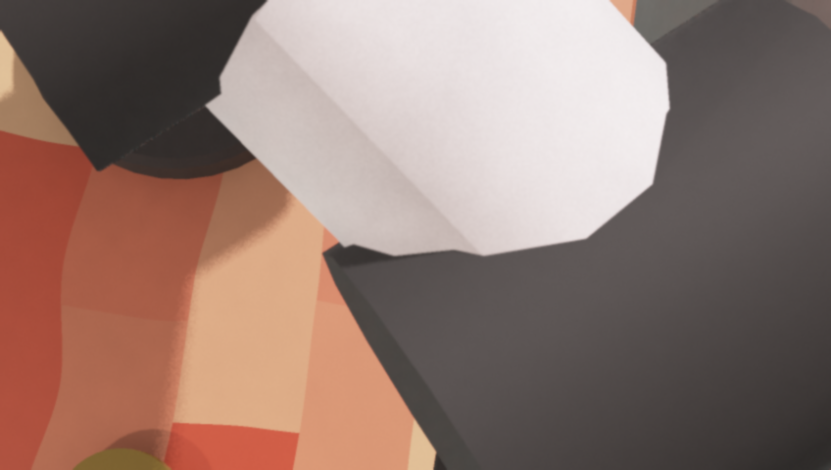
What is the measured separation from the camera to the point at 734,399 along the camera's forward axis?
0.347 metres

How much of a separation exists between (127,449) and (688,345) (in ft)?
1.496

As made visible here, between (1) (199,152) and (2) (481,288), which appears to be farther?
(1) (199,152)

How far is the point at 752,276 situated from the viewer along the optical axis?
34.5 centimetres

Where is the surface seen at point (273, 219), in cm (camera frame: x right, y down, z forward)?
(-6.8, -0.7, 78.9)

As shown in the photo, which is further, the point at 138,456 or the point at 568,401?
the point at 138,456

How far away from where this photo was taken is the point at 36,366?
77.3 cm

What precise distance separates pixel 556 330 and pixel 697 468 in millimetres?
43

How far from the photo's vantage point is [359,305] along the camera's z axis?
1.256 feet

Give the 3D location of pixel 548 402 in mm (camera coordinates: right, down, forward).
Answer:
(27, 35, 339)

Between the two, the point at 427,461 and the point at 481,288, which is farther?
the point at 427,461

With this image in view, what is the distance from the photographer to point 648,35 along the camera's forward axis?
1.477 m

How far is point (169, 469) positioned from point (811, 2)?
0.421 metres

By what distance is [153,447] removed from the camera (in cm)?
77.0

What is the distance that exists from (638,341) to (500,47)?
0.067 m

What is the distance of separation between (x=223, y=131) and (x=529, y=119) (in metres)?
0.429

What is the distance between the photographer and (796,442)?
0.358 meters

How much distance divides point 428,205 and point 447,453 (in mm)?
82

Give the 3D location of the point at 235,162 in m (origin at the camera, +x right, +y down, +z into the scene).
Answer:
(-0.084, -0.034, 0.773)

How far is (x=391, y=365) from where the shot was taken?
0.403 m

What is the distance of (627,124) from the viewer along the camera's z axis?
1.159 feet
